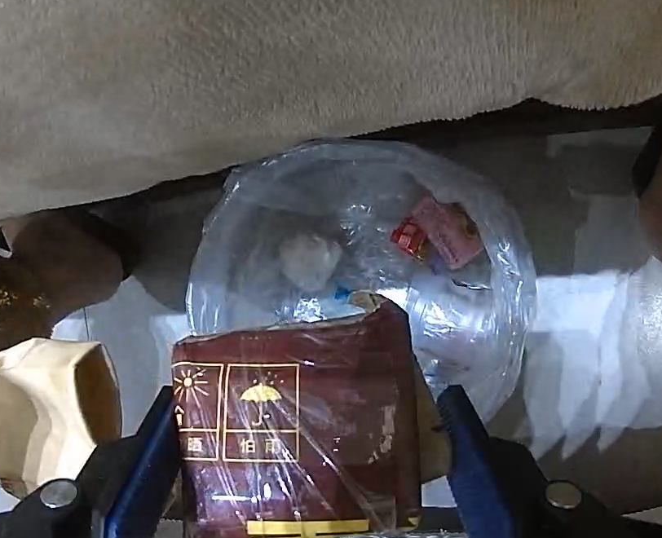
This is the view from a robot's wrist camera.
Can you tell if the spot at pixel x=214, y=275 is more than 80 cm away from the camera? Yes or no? No.
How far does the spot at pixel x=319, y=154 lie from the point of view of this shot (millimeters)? 344 mm from the camera.
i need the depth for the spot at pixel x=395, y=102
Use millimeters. It's roughly 139 mm from the lens.
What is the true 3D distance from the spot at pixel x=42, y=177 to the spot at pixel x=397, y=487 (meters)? My estimate is 0.16 m.
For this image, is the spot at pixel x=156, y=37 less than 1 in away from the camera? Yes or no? No.
